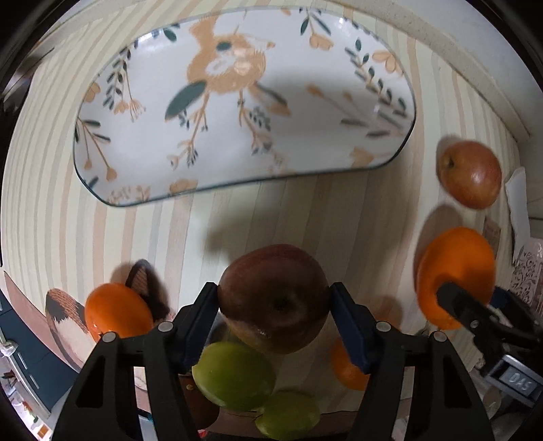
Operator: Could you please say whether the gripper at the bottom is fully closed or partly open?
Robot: Partly open, around an object
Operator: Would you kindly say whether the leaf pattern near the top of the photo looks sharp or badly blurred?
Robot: Fairly sharp
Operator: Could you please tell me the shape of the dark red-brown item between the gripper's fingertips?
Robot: Round
Operator: Depth to the white oval plate at (299, 142), please. Roughly is fine. Answer in a sentence.
Robot: The depth is 11 centimeters.
